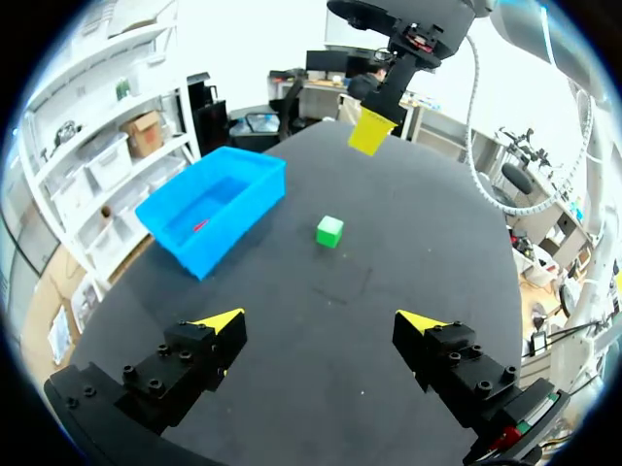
<question>Jaw opening for the green cube, in m? Round it.</question>
<answer>0.03 metres</answer>
<question>How far do you reckon the green cube seen at (331, 227) is from the blue plastic box seen at (197, 216), in m? Round it.</question>
<answer>0.24 metres</answer>
